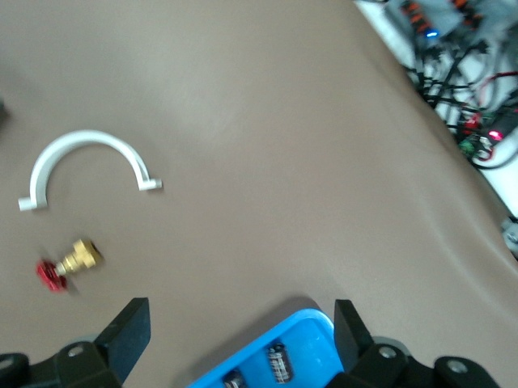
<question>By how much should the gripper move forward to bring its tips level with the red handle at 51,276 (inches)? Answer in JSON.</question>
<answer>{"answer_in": 10.4}</answer>
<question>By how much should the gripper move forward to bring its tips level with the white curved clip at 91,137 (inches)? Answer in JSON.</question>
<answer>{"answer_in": 11.7}</answer>
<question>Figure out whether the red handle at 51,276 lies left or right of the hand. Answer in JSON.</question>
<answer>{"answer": "left"}</answer>
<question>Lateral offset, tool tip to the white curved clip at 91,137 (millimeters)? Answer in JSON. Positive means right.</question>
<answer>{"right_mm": -237}</answer>
